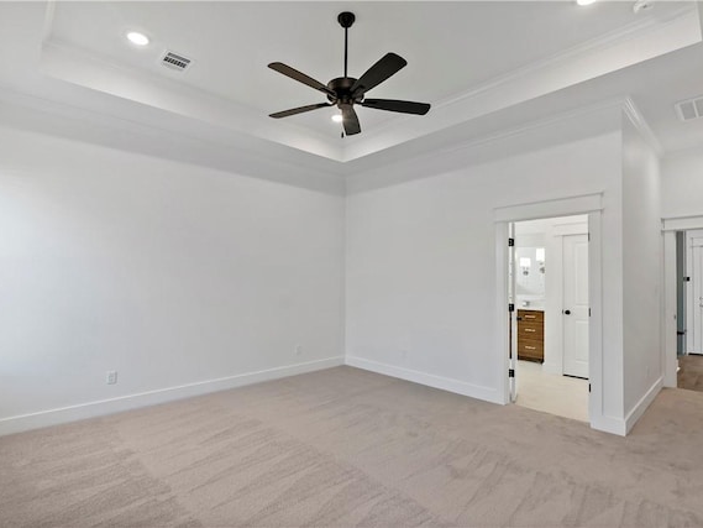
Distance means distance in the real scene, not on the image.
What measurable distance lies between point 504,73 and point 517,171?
3.47 ft

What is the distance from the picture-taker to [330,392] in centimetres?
460

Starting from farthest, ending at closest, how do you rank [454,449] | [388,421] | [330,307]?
[330,307] → [388,421] → [454,449]

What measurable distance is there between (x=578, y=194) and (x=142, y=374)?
4840mm

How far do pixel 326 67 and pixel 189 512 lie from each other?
11.7ft

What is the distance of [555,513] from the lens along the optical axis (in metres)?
2.29

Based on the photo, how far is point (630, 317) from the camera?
370 cm

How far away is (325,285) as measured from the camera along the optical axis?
5880 millimetres

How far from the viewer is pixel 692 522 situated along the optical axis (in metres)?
2.24

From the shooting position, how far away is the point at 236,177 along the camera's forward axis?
488 centimetres

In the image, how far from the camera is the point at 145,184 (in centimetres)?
415

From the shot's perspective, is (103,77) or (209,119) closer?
(103,77)

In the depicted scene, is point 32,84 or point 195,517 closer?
point 195,517

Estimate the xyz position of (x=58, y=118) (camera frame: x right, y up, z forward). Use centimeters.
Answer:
(-282, 140, 365)

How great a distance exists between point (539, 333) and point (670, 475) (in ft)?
12.1

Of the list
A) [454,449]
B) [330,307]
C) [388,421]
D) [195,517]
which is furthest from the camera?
[330,307]

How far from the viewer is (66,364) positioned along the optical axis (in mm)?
3651

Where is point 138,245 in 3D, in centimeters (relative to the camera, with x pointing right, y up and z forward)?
(-229, 20, 410)

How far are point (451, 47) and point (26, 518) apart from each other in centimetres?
437

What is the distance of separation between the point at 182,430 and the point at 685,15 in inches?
200

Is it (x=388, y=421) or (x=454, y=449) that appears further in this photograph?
(x=388, y=421)

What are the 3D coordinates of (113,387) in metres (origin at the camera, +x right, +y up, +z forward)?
(-2.45, -1.27, 3.91)

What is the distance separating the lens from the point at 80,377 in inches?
147
